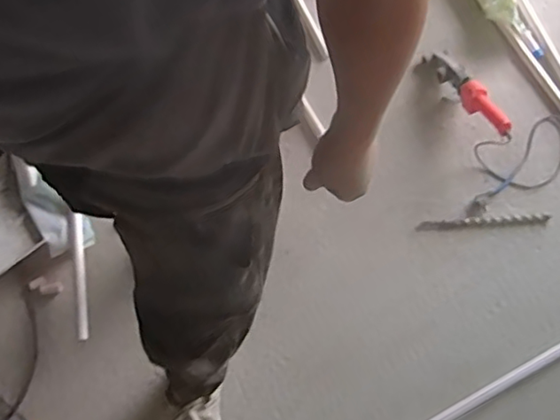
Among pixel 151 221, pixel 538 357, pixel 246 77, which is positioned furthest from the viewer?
pixel 538 357

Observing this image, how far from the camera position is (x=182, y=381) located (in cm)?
115.5

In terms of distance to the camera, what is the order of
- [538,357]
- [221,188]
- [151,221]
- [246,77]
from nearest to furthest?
[246,77] → [221,188] → [151,221] → [538,357]

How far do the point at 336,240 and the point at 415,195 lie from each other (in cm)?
23.4

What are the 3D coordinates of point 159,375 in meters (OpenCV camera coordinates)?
(-0.264, 0.370, 1.375)

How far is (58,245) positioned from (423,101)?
0.993m

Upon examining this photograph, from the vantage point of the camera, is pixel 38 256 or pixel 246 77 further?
pixel 38 256

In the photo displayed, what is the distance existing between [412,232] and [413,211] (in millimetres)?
54

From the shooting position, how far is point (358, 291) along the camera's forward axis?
1.438 meters

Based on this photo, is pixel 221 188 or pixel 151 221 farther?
pixel 151 221

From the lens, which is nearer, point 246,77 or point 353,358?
point 246,77

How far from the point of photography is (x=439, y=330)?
4.600 feet

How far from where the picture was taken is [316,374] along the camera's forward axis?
54.09 inches

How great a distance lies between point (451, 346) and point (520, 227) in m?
0.353

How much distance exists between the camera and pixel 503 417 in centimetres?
134.4

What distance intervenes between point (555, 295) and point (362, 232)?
493 millimetres

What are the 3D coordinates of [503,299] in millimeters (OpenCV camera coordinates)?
(550, 217, 1416)

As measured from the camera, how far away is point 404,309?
4.670 feet

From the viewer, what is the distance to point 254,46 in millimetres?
386

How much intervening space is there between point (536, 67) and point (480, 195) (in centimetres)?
41.6

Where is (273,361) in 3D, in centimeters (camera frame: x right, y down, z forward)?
(-1.0, 34.5, 137.7)

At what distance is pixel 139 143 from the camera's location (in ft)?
1.313

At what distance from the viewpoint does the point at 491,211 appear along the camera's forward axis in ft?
4.748
